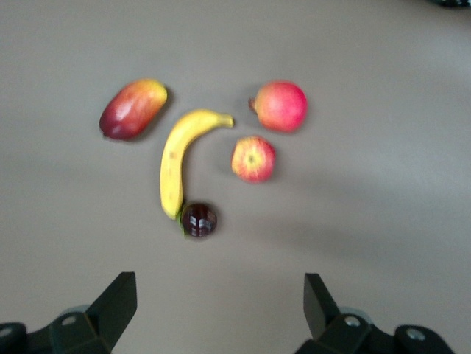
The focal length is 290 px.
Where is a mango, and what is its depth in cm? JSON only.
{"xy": [132, 108], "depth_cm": 43.0}
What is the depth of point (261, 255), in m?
0.497
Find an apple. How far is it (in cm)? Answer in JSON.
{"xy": [253, 158], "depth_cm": 41.8}
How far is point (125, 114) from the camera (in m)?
0.431
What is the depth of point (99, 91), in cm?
48.3
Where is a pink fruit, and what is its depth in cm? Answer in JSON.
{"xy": [280, 105], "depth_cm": 40.2}
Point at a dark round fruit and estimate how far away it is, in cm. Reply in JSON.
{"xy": [198, 219], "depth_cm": 44.5}
